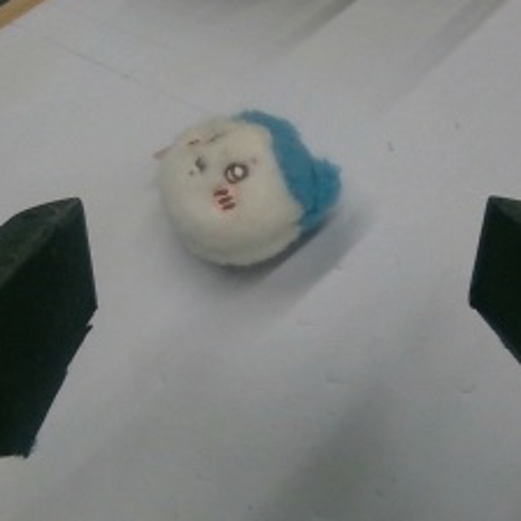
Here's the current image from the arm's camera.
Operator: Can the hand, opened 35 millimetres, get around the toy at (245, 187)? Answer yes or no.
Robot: no
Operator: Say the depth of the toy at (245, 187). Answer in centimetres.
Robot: 16.1 centimetres
